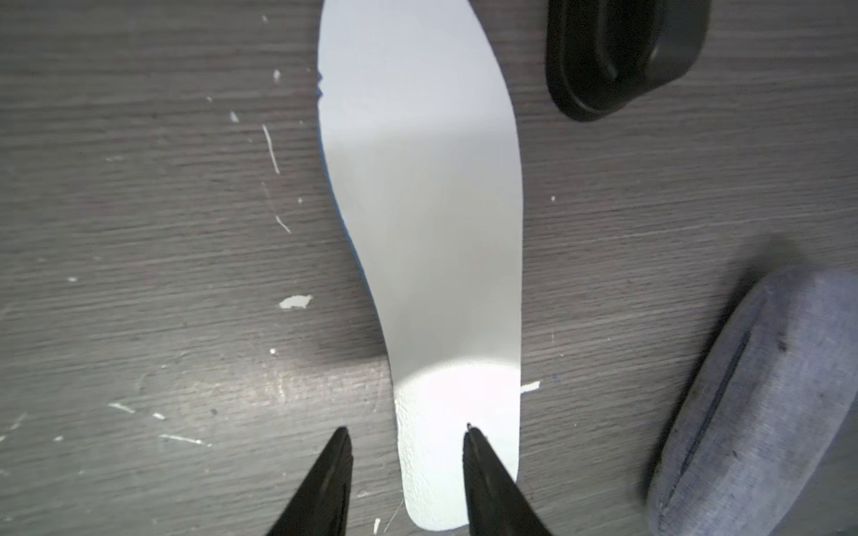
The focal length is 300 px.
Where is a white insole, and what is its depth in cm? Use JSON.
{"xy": [415, 108], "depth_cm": 10.9}
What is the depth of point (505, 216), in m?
0.121
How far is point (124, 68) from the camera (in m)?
0.099
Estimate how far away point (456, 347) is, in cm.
12.9
